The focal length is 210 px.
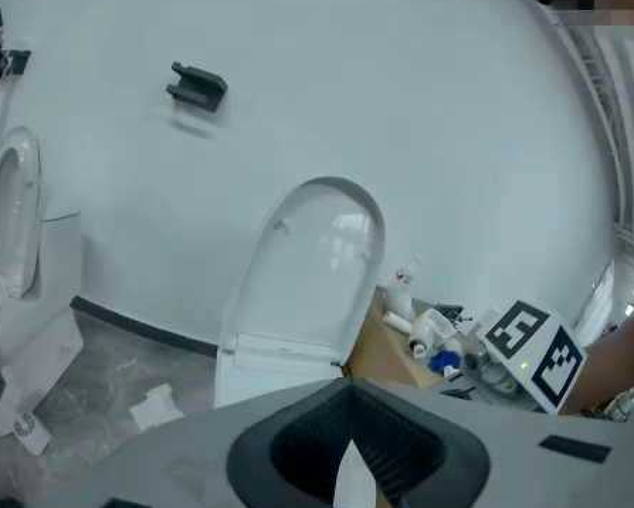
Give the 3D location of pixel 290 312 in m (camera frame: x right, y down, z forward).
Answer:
(-0.078, 0.165, 0.591)

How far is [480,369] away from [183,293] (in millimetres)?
982

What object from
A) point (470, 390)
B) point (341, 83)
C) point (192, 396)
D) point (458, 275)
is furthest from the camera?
point (458, 275)

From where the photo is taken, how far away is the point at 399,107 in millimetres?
665

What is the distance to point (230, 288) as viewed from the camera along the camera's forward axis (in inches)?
33.29

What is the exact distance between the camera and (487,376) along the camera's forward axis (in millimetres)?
137

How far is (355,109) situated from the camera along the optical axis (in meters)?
0.661

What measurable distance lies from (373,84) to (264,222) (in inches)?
24.28

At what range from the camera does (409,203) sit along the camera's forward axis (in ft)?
2.600

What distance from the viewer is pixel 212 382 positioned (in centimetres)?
83.6

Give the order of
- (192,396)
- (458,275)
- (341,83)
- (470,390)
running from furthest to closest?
1. (458,275)
2. (192,396)
3. (341,83)
4. (470,390)

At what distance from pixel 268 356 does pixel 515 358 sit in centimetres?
57.4

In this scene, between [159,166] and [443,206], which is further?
[443,206]

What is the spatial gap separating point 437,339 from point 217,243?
33.91 inches

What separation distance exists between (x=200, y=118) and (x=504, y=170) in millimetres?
1271

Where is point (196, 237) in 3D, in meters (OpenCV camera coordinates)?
(-0.446, -0.065, 0.758)

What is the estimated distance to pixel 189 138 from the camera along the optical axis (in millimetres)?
638

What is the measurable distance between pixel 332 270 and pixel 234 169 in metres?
0.472

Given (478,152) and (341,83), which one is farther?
(478,152)

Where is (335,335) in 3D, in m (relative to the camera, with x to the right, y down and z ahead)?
(0.055, 0.258, 0.645)

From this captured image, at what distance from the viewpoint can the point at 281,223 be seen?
52.6 centimetres

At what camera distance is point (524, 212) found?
2.825ft

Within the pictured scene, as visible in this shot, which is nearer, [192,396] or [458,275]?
[192,396]
